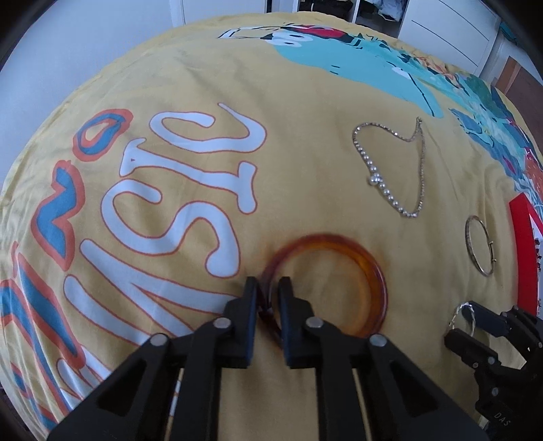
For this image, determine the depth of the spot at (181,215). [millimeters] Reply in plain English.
Looking through the camera, the spot at (181,215) is about 120mm away.
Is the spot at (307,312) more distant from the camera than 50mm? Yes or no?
yes
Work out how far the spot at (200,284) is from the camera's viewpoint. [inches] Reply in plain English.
In camera coordinates, the spot at (200,284) has a depth of 4.1in.
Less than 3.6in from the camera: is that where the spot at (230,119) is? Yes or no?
no
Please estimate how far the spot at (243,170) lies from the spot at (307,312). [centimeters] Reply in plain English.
The straight-line distance between the spot at (243,170) and the spot at (307,312) is 10.1cm.
